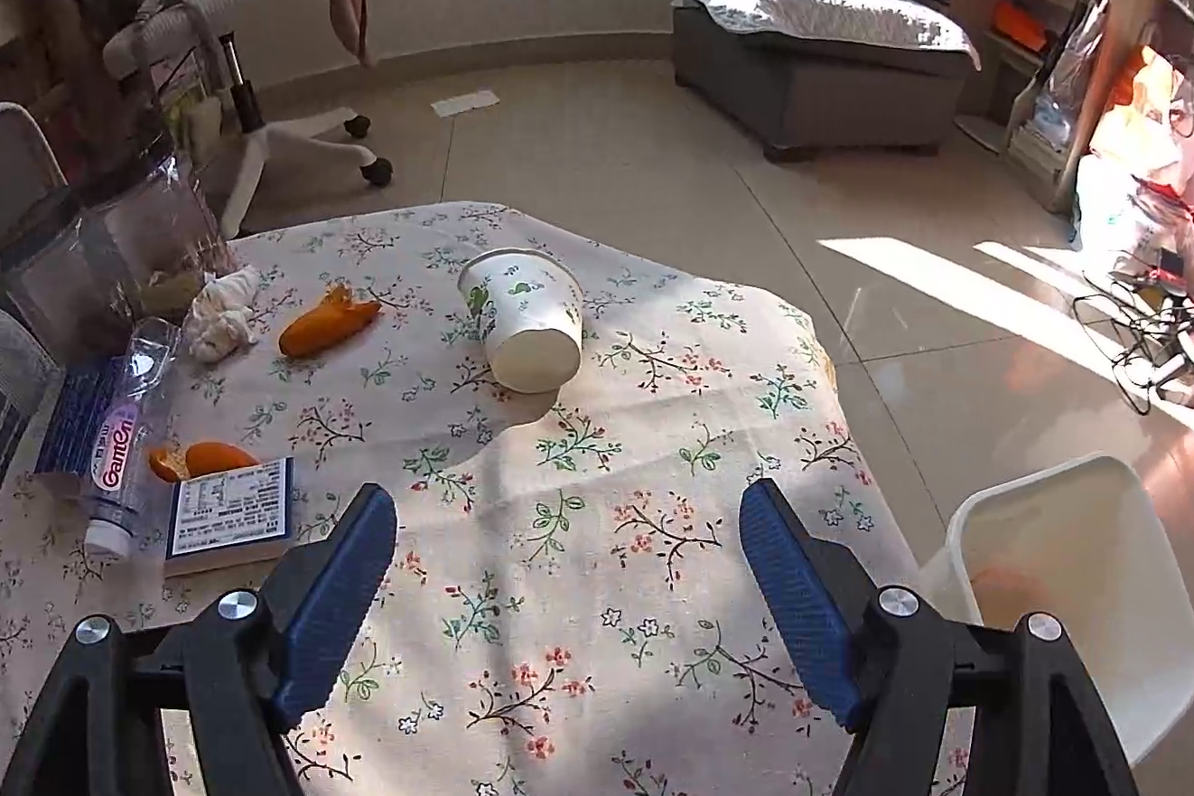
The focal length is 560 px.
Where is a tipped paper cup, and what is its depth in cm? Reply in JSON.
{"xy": [530, 331], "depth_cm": 30.3}
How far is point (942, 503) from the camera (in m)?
0.53
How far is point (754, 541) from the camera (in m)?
0.11
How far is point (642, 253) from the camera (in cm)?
86.9
